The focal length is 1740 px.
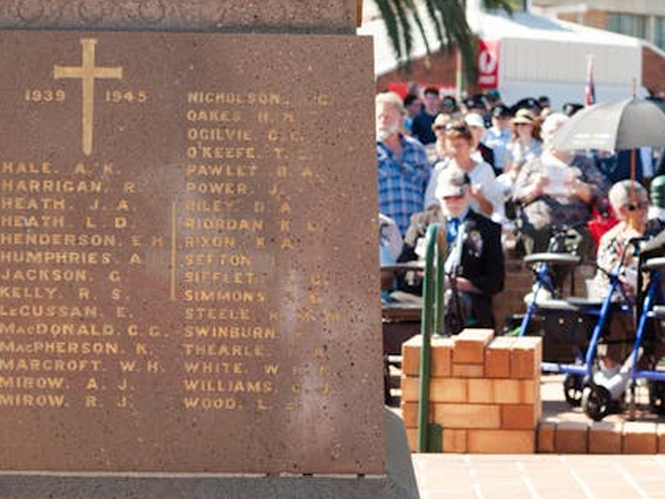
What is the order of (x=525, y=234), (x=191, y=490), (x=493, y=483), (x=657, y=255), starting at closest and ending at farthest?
(x=191, y=490) → (x=493, y=483) → (x=657, y=255) → (x=525, y=234)

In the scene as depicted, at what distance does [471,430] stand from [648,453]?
0.77 m

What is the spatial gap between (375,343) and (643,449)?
3.17m

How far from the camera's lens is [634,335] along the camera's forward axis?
34.9 feet

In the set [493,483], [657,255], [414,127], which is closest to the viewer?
[493,483]

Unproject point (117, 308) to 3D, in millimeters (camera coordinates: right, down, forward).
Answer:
(-579, 159, 4703)

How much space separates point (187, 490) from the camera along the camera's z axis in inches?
184

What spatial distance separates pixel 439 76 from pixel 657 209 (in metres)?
35.9

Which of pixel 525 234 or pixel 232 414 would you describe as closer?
pixel 232 414

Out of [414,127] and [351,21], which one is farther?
[414,127]

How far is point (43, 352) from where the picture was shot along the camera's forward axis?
4706 millimetres

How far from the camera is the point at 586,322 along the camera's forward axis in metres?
10.6

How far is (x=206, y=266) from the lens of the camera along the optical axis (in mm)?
4695

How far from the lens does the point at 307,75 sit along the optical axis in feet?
15.4

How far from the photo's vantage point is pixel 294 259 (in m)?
4.69

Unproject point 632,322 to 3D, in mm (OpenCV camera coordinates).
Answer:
(1838, 450, 10616)

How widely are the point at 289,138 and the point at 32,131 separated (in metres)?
0.70

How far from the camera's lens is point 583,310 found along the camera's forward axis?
34.7 ft

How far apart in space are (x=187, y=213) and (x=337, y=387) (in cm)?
62

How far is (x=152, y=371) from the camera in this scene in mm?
4703

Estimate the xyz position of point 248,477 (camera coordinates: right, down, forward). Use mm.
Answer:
(-226, 616, 4709)

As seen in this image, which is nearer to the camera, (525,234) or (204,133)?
(204,133)

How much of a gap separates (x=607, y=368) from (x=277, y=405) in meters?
6.09
